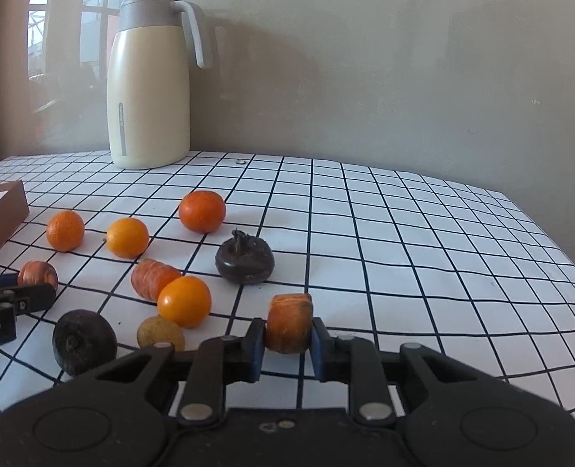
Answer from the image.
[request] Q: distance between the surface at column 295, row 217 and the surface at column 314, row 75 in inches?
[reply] 11.0 inches
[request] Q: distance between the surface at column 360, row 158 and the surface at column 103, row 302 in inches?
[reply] 17.9 inches
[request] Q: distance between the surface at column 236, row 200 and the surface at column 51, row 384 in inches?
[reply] 10.5 inches
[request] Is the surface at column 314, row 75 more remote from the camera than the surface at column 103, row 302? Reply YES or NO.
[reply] YES
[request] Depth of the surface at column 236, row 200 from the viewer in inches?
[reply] 13.6 inches
